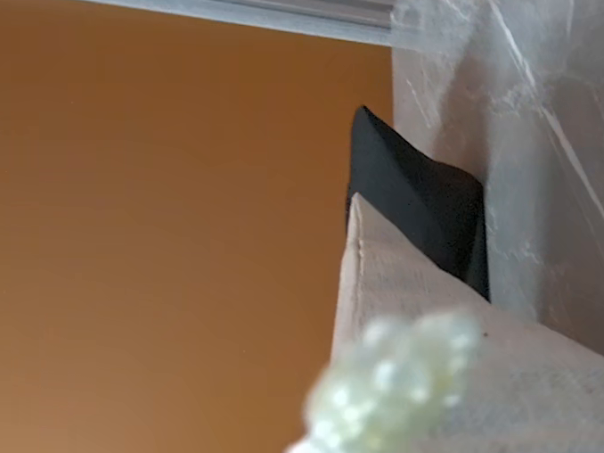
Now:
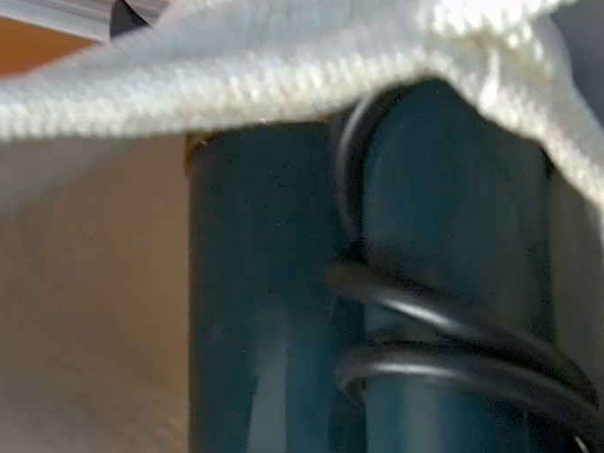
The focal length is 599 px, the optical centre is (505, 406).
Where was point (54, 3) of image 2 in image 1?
[263, 3]
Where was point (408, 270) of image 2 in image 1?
moved
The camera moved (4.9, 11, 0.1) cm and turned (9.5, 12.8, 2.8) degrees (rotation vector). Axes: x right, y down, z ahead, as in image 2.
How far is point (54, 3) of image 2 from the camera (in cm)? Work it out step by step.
Same point in image 1: (263, 3)
Lens distortion: small, but non-square pixels can throw off triangulation
Depth by eye ≈ 62.0 cm
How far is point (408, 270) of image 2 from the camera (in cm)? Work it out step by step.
Same point in image 1: it moved, so can't triangulate
Depth by eye ≈ 8.1 cm
